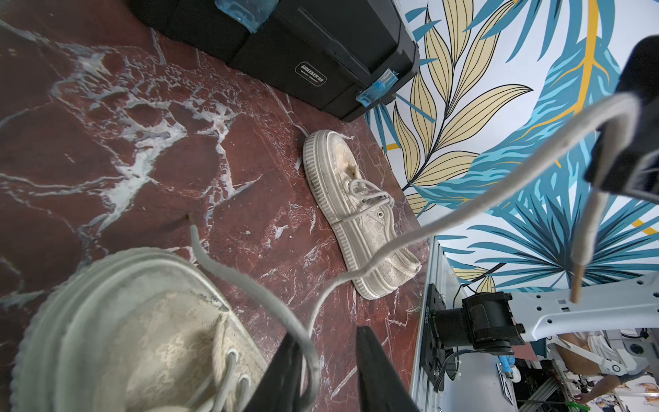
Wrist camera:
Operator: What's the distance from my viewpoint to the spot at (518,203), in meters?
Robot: ~0.605 m.
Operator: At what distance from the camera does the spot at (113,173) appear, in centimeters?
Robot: ~16.9 cm.
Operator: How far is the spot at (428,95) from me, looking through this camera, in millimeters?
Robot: ~602 mm.
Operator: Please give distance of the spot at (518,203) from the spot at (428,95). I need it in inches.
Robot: ~14.0 in.
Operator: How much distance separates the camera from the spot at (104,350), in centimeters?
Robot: ~10.4 cm.
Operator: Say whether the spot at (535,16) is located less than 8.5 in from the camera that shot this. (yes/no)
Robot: No.
